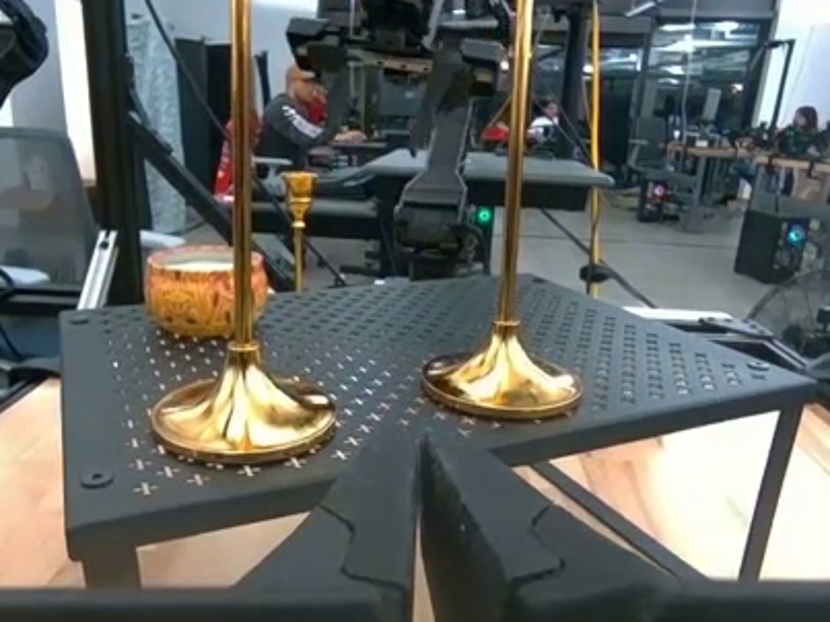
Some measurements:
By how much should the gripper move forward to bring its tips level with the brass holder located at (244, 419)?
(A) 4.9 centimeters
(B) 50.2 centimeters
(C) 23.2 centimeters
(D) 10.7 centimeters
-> D
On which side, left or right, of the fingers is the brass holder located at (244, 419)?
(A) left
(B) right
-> A
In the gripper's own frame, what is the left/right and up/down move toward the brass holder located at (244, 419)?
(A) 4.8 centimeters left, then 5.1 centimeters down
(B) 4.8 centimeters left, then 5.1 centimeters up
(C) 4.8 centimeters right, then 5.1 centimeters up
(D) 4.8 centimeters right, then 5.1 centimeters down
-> A
